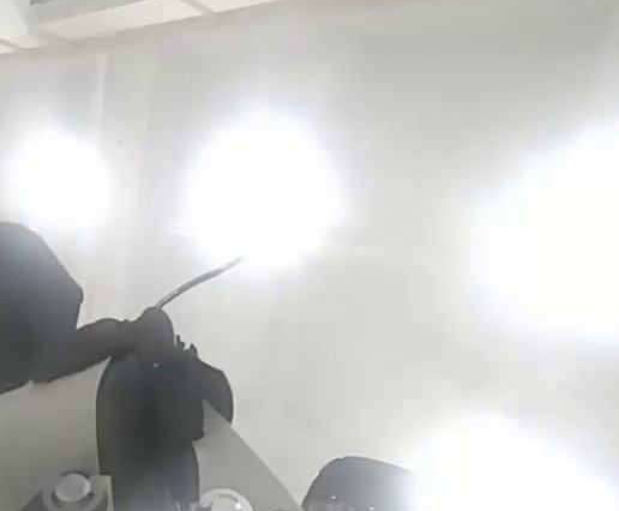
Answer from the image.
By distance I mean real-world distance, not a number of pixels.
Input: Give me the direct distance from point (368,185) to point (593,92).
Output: 1.37 meters
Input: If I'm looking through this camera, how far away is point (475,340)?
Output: 4.15 meters
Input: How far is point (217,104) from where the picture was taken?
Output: 4.83 meters
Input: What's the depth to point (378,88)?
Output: 4.60 meters
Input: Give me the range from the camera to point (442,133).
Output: 4.44 meters
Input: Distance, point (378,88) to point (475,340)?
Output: 1.97 meters
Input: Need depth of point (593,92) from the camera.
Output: 4.27 meters
